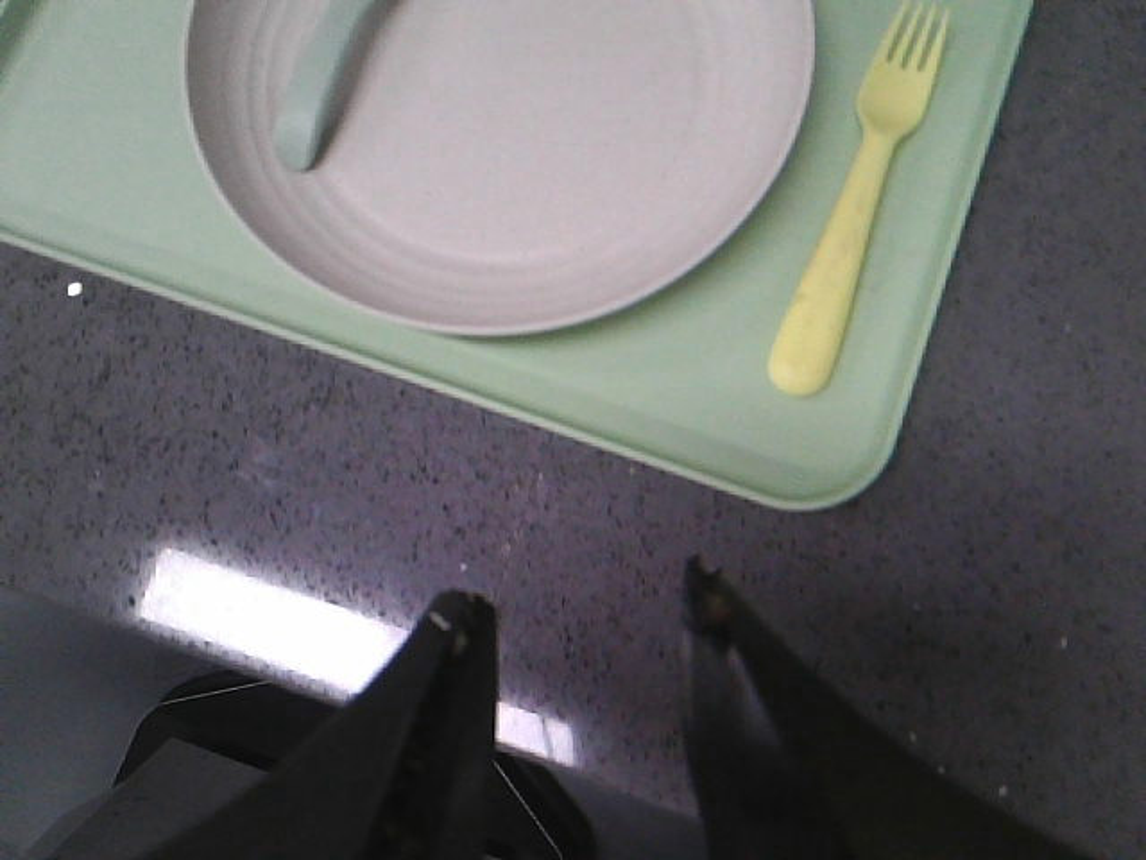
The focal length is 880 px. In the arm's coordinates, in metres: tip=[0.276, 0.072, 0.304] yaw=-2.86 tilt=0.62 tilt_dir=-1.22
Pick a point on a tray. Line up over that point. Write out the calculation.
Tray: at (658, 384)
Going straight down, the gripper lands at: (617, 645)
Offset right in the picture ≈ 0.019 m
Offset up in the picture ≈ 0.090 m
Picture right, in the arm's axes = (cos(yaw), sin(yaw)) = (cos(-2.86), sin(-2.86)) = (-0.961, -0.278)
Picture up, in the arm's axes = (-sin(yaw), cos(yaw)) = (0.278, -0.961)
Move = offset right × picture right + offset up × picture up = 0.019 × (-0.961, -0.278) + 0.090 × (0.278, -0.961) = (0.007, -0.092) m
Target = tip + move = (0.276, 0.072) + (0.007, -0.092) = (0.283, -0.020) m
Length of the move = √(0.007² + (-0.092)²) = 0.092 m
Lined up already (within 0.02 m)? 0.092 ≥ 0.02, so no
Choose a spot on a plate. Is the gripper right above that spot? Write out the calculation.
Plate: at (534, 162)
Going straight down, the gripper lands at: (617, 645)
Offset right in the picture ≈ -0.025 m
Offset up in the picture ≈ 0.178 m
Picture right, in the arm's axes = (cos(yaw), sin(yaw)) = (cos(-2.86), sin(-2.86)) = (-0.961, -0.278)
Picture up, in the arm's axes = (-sin(yaw), cos(yaw)) = (0.278, -0.961)
Move = offset right × picture right + offset up × picture up = -0.025 × (-0.961, -0.278) + 0.178 × (0.278, -0.961) = (0.074, -0.164) m
Target = tip + move = (0.276, 0.072) + (0.074, -0.164) = (0.350, -0.092) m
Length of the move = √(0.074² + (-0.164)²) = 0.180 m
Lined up (within 0.02 m)? 0.180 ≥ 0.02, so no
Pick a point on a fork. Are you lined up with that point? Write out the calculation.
Fork: at (897, 85)
Going straight down, the gripper lands at: (617, 645)
Offset right in the picture ≈ 0.113 m
Offset up in the picture ≈ 0.201 m
Picture right, in the arm's axes = (cos(yaw), sin(yaw)) = (cos(-2.86), sin(-2.86)) = (-0.961, -0.278)
Picture up, in the arm's axes = (-sin(yaw), cos(yaw)) = (0.278, -0.961)
Move = offset right × picture right + offset up × picture up = 0.113 × (-0.961, -0.278) + 0.201 × (0.278, -0.961) = (-0.053, -0.225) m
Target = tip + move = (0.276, 0.072) + (-0.053, -0.225) = (0.223, -0.153) m
Length of the move = √((-0.053)² + (-0.225)²) = 0.231 m
Lined up (within 0.02 m)? 0.231 ≥ 0.02, so no
